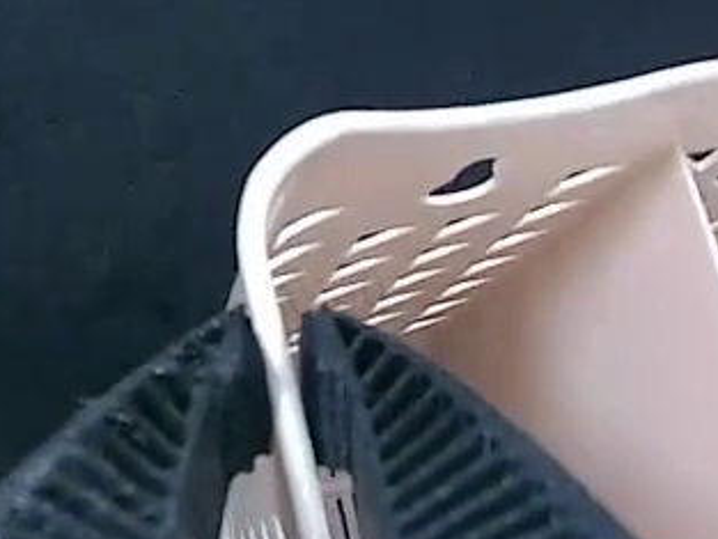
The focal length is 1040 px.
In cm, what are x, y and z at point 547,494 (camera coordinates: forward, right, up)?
(10.0, 1.8, -2.1)

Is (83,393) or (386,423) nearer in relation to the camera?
(386,423)

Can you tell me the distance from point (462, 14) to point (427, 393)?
0.240 metres

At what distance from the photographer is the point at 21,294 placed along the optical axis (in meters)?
0.275

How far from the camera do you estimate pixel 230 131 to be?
30.4 centimetres

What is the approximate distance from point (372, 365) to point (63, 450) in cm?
3.7

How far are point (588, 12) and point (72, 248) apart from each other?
18.4 centimetres

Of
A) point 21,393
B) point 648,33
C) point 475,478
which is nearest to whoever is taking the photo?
point 475,478

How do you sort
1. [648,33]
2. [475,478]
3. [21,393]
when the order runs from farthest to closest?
[648,33]
[21,393]
[475,478]

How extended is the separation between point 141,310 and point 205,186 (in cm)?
4.1

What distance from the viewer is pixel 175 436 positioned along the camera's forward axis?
0.112 metres

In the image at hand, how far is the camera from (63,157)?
0.291 m

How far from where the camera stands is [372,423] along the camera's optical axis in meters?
0.113

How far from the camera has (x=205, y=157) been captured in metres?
0.299

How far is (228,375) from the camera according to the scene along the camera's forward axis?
120 millimetres

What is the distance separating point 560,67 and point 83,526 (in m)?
0.267

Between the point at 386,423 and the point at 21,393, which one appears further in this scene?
the point at 21,393

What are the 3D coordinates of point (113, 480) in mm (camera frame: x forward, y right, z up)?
(102, -24, -20)

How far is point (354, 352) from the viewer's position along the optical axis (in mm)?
126

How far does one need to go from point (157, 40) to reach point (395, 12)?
0.249 ft

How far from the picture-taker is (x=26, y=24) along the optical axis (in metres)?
0.304

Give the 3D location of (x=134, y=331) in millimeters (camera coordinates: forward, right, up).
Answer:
(277, -59, -16)
